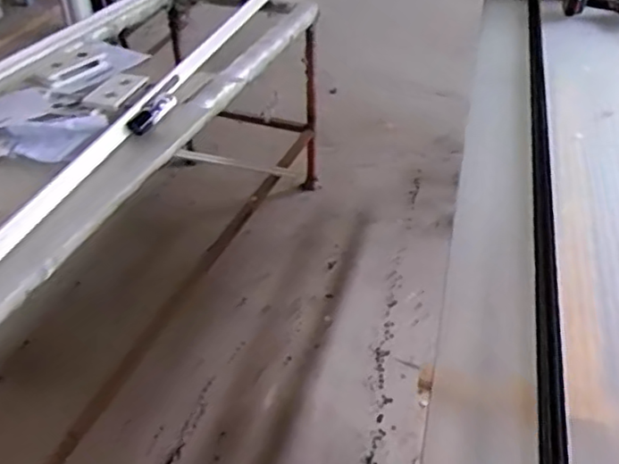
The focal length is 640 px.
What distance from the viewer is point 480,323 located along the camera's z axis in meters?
1.042

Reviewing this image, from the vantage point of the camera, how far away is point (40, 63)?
1878mm

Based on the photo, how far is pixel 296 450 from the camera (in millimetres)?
1851

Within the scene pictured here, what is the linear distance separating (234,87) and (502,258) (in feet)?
3.232

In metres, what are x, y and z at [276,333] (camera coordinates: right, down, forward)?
(-0.112, 0.344, 2.209)

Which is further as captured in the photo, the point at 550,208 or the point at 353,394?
the point at 353,394

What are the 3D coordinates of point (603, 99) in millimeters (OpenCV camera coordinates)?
(746, -337, 1615)

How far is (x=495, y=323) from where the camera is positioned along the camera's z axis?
3.418ft

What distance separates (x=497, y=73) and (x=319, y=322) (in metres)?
1.023

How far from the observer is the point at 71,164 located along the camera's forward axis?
138.0 cm

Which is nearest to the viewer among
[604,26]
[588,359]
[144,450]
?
[588,359]

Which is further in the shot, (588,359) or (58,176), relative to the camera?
(58,176)

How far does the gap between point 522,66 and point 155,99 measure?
98.3 cm

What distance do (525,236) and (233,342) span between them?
117.5cm

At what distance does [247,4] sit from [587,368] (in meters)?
1.694

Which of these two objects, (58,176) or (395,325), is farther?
(395,325)

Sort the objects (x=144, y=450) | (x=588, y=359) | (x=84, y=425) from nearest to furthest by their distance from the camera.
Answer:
(x=588, y=359)
(x=84, y=425)
(x=144, y=450)

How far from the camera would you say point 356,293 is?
2.365m

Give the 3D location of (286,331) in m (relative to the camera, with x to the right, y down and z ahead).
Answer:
(-0.078, 0.336, 2.200)

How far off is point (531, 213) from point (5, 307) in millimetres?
965

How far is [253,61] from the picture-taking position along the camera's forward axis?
196.9 cm

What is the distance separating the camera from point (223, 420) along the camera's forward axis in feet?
6.324

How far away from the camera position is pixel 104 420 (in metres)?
1.838
